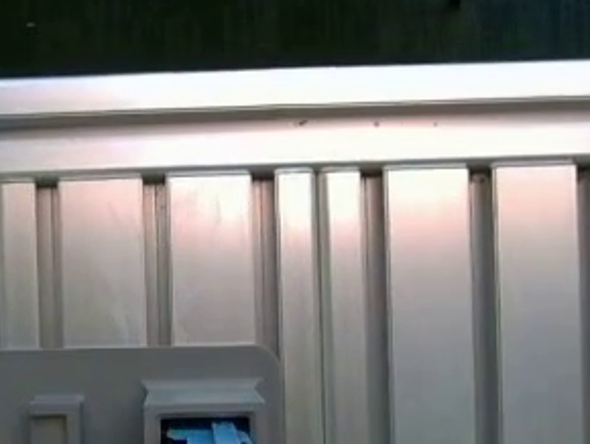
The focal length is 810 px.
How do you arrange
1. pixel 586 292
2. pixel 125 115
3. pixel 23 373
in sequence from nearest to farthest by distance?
pixel 23 373, pixel 125 115, pixel 586 292

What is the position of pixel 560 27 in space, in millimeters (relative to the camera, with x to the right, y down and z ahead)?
(360, -265, 1200)

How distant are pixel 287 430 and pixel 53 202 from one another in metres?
0.120

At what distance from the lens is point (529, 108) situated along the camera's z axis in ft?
1.029

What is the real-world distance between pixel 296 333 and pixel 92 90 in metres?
0.115

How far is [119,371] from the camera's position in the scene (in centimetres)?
27.8

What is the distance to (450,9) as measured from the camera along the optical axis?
3.859ft

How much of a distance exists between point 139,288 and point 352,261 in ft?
0.257

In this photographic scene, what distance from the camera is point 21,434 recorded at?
0.883ft

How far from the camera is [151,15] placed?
110.9 centimetres

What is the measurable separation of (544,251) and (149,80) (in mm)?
157

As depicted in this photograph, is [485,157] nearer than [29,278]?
No

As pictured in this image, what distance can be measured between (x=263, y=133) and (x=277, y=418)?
103 millimetres

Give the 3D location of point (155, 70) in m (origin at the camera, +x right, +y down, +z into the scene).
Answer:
(-0.191, -0.206, 1.103)

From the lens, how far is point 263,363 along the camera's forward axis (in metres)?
0.286

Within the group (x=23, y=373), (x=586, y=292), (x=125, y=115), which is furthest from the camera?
(x=586, y=292)

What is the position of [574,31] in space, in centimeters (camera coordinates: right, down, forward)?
(38.0, -25.9, 120.2)

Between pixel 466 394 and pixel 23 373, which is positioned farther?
pixel 466 394

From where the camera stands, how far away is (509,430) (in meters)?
0.303

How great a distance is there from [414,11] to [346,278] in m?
0.930

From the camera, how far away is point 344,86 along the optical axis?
0.304 meters

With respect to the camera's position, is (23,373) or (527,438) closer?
(23,373)

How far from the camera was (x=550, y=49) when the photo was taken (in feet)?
3.915
